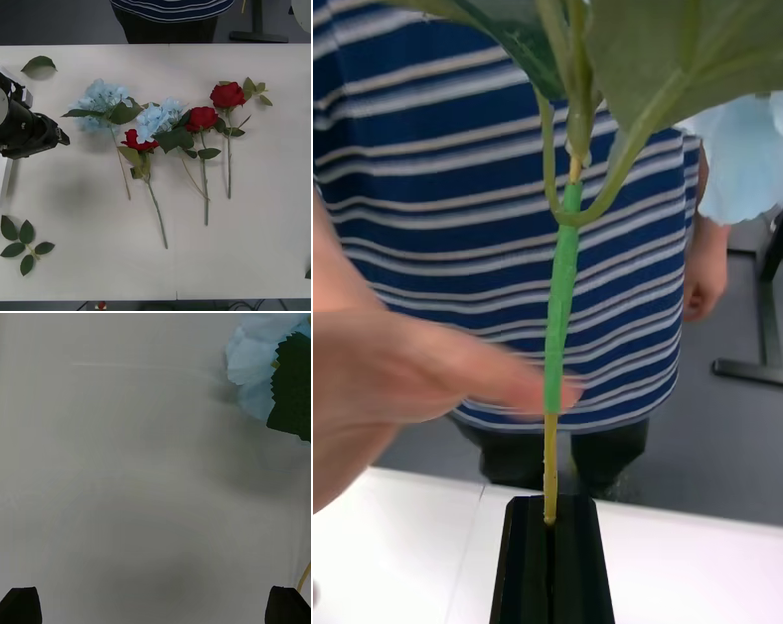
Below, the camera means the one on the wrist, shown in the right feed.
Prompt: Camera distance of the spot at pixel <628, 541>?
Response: 40.0 centimeters

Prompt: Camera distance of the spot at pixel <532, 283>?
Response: 33.6 centimeters

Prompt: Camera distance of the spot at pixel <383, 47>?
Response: 24.6 centimeters

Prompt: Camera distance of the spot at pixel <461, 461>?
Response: 123.4 centimeters

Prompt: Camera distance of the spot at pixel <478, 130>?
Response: 26.3 centimeters

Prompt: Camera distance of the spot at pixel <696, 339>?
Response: 147.9 centimeters

